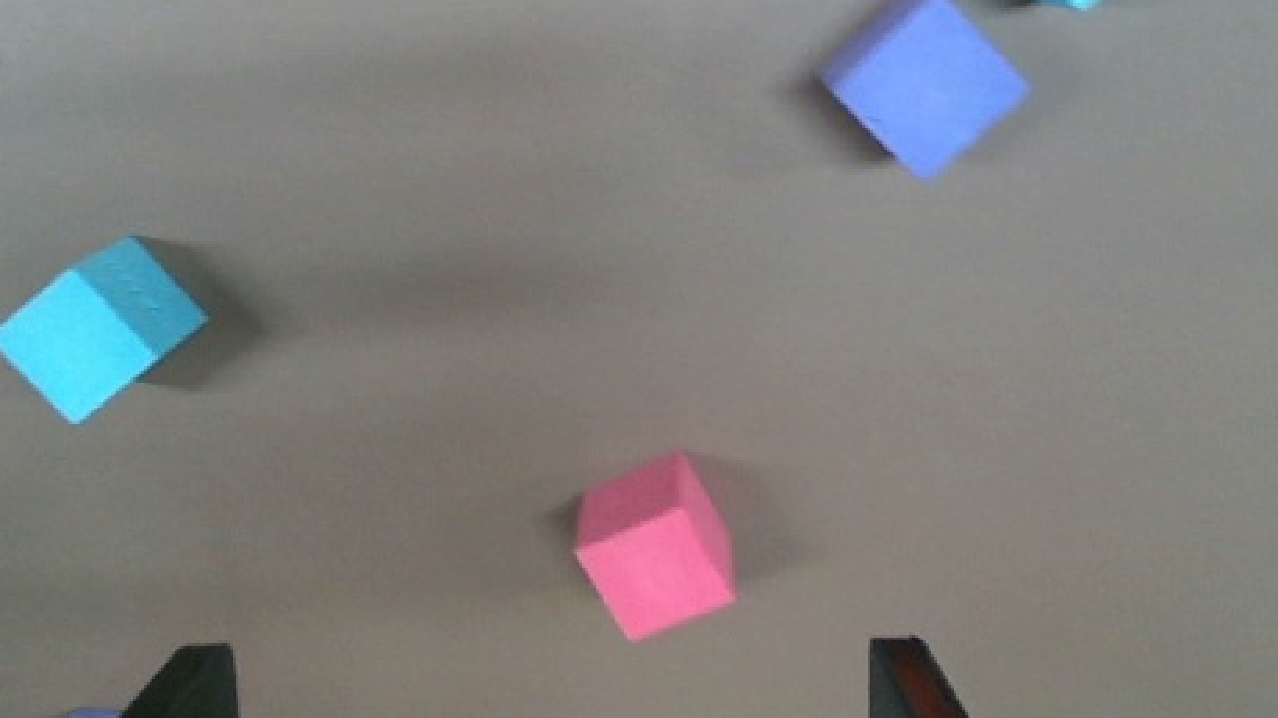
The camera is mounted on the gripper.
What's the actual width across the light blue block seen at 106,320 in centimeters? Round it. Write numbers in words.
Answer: eight centimetres
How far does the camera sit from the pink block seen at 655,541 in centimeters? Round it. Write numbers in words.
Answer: fifty-three centimetres
